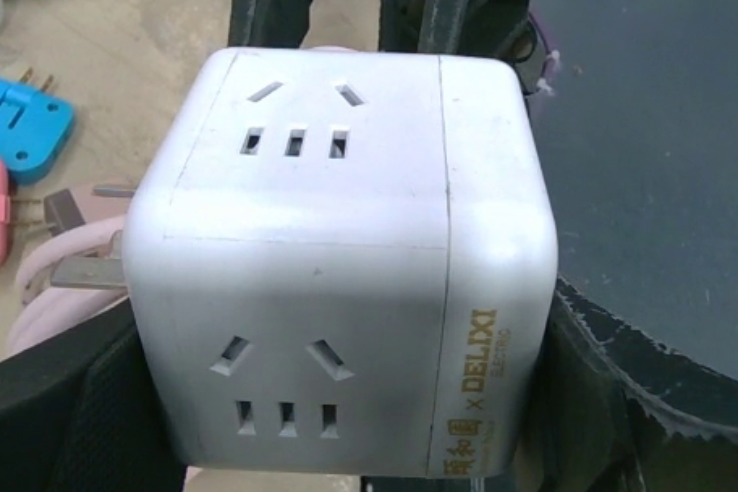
width check, the plug at 342,245 vs 4 centimetres: is it wider
Answer yes or no.
Yes.

